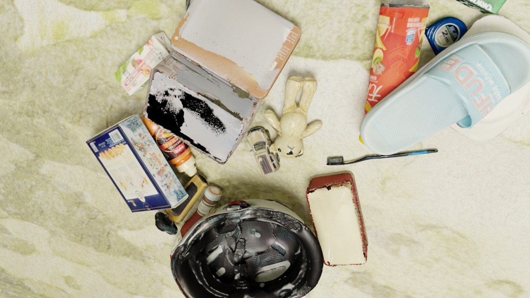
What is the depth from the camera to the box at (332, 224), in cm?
69.8
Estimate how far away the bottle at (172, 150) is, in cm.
73.8
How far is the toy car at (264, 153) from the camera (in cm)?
70.7
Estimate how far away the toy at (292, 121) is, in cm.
65.2
